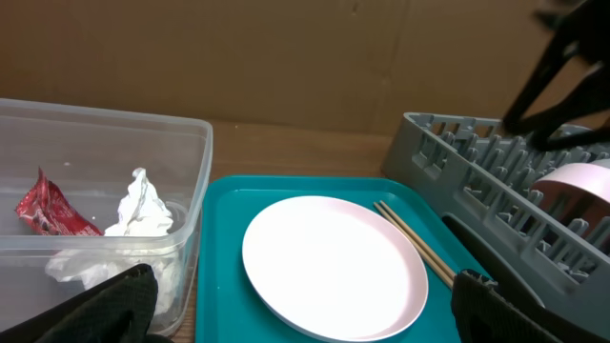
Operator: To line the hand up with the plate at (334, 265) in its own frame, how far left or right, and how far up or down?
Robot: You'd move 3 centimeters right and 16 centimeters down.
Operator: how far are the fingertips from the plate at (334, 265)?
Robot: Close to 24 centimeters.
